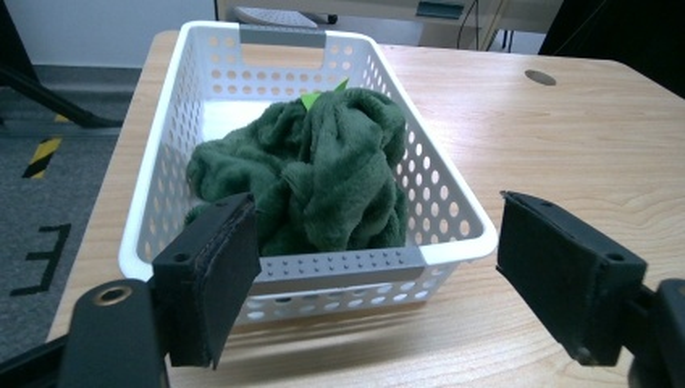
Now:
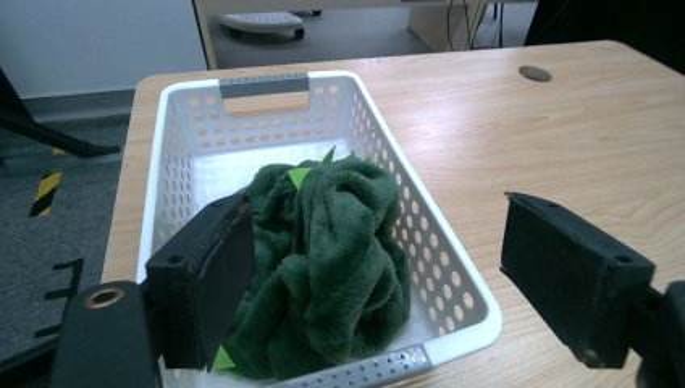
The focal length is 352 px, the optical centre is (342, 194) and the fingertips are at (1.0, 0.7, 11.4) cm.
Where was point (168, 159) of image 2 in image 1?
[179, 97]
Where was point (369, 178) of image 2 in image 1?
[379, 100]
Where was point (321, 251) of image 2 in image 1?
[328, 152]
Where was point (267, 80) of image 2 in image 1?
[286, 31]
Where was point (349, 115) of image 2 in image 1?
[361, 78]
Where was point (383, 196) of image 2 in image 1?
[392, 118]
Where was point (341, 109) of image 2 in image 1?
[354, 71]
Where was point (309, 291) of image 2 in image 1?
[312, 189]
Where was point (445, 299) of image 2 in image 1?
[440, 235]
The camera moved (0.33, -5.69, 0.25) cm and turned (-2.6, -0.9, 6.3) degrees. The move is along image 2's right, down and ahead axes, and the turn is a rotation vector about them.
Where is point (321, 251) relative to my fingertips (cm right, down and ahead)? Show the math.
Match in image 1: (328, 152)
Lens distortion: small
Corrected for the turn = (328, 152) rotated by (2.6, 0.9, -6.3) degrees = (328, 137)
Parallax in y = 137 - 251 = -114 px
Pixels from centre = 137 - 194 = -57 px
Depth = (focal length × move down - pixels from centre × move ahead) / parallax = (352 × (-5.69) - (-57) × 0.25) / (-114) = (-2002.88 - (-14.25)) / (-114) = -1988.63 / (-114) = 17.4 cm
Right of the camera = (x - centre x) × depth / focal length = (321 - 342) × 17.4 / 352 = -1.0 cm
Down from the camera = (y - centre y) × depth / focal length = (251 - 194) × 17.4 / 352 = 2.8 cm
From the fingertips = (right, down, depth) - fingertips = (-1.0, 2.8, 17.4) - (1.0, 0.7, 11.4) = (-2.0, 2.1, 6.0) cm
Between the fingers? no
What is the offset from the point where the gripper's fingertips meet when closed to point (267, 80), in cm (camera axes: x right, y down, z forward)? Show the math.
Match in image 1: (286, 31)
Lens distortion: small
Corrected for the turn = (286, 31) rotated by (2.6, 0.9, -6.3) degrees = (272, 19)
Parallax in y = 19 - 80 = -61 px
Pixels from centre = 19 - 194 = -175 px
Depth = (focal length × move down - pixels from centre × move ahead) / parallax = (352 × (-5.69) - (-175) × 0.25) / (-61) = (-2002.88 - (-43.75)) / (-61) = -1959.13 / (-61) = 32.1 cm
Right of the camera = (x - centre x) × depth / focal length = (267 - 342) × 32.1 / 352 = -6.8 cm
Down from the camera = (y - centre y) × depth / focal length = (80 - 194) × 32.1 / 352 = -10.4 cm
From the fingertips = (right, down, depth) - fingertips = (-6.8, -10.4, 32.1) - (1.0, 0.7, 11.4) = (-7.8, -11.1, 20.7) cm
Between the fingers? no
